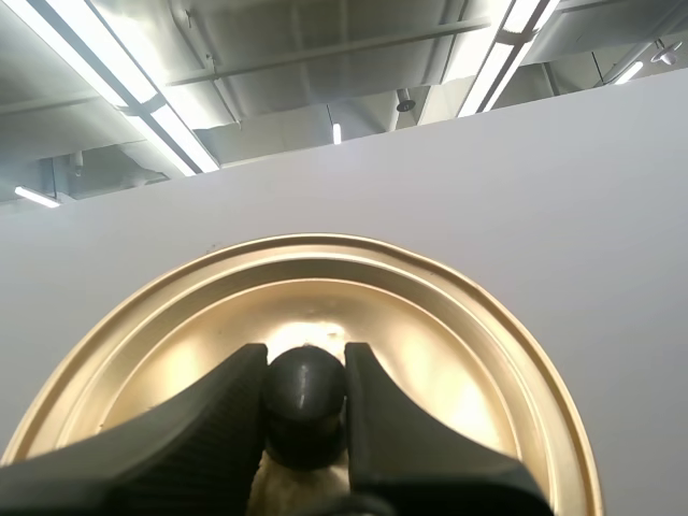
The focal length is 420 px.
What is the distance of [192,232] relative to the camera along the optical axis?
39.2cm

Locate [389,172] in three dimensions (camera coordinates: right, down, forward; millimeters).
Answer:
(38, -84, 419)

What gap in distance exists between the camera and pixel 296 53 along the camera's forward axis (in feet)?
7.295

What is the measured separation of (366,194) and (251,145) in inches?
116.27

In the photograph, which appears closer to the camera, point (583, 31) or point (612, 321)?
point (612, 321)

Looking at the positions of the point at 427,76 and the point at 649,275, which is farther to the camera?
the point at 427,76

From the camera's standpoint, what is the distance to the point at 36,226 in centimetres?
41.6

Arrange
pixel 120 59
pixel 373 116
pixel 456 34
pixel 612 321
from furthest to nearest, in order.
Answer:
1. pixel 373 116
2. pixel 456 34
3. pixel 120 59
4. pixel 612 321

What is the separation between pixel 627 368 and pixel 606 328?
0.100ft

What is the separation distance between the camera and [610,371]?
0.295m

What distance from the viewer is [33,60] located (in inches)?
72.91

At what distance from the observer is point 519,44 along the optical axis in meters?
2.034

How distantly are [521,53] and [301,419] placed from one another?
95.64 inches

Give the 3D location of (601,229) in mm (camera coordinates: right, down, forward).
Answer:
(219, -24, 363)

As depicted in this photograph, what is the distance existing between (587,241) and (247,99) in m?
2.523

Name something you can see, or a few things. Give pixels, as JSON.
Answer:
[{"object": "gold lid", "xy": [441, 344]}]

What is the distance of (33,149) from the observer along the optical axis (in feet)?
8.171

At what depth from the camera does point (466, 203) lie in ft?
1.282
